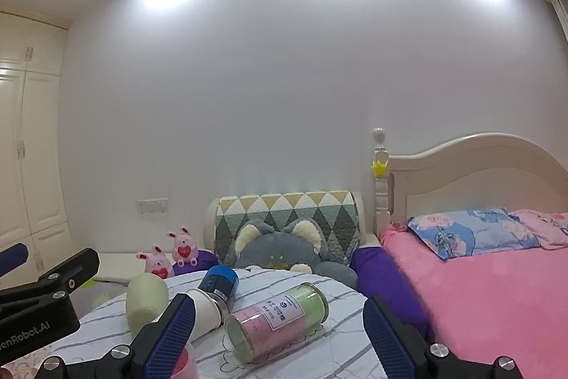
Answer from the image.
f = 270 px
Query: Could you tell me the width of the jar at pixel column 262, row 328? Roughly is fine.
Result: 6 centimetres
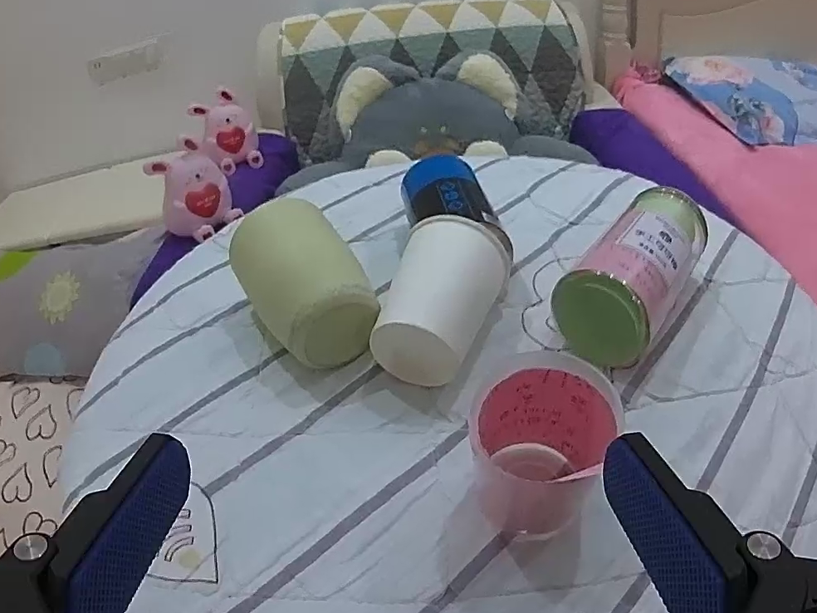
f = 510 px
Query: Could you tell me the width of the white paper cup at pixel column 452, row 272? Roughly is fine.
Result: 6 centimetres
